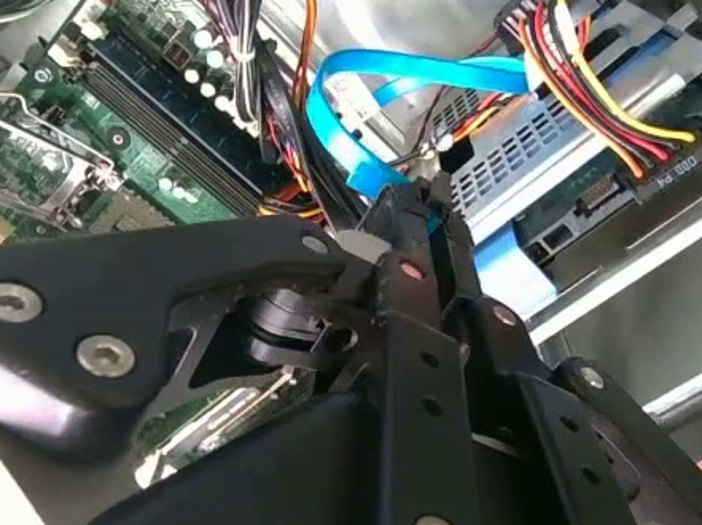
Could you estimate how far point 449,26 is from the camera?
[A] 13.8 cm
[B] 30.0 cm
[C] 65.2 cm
B

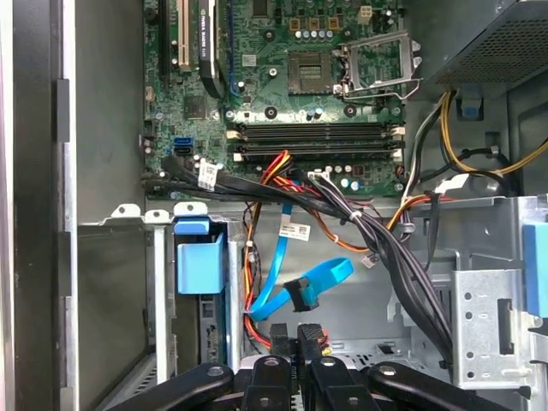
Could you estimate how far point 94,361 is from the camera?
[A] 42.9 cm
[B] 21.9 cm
B

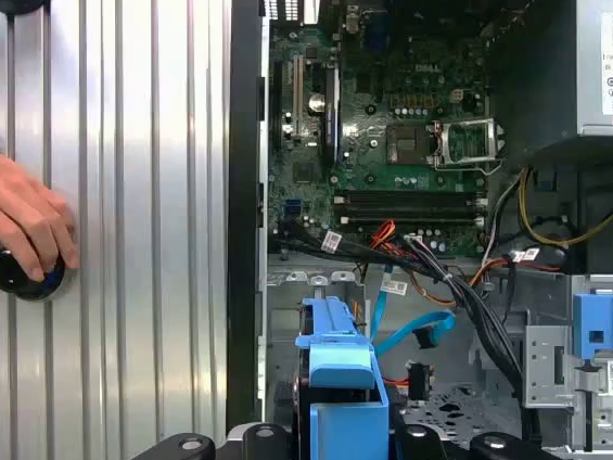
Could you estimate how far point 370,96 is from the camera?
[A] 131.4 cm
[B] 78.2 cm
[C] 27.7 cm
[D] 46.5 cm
D

